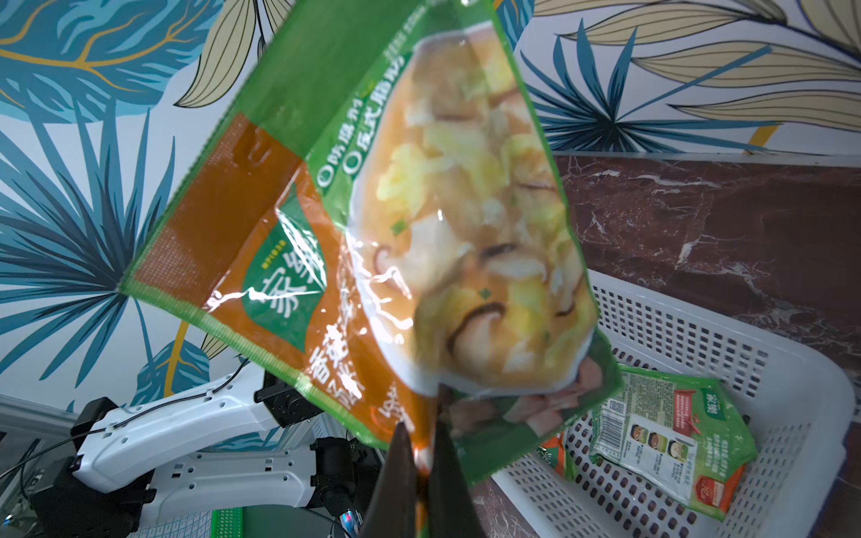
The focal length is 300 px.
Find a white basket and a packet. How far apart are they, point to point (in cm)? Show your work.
White basket: at (715, 353), depth ≈ 32.0 cm
Packet: at (671, 428), depth ≈ 34.8 cm
Difference across the image ≈ 9.2 cm
Depth difference = 34.8 − 32.0 = 2.8 cm
Total distance = √(difference across the image² + depth difference²) = √(9.2² + 2.8²) = 9.6 cm
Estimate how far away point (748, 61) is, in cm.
39.3
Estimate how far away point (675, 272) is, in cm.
43.6
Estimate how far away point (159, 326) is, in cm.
57.4
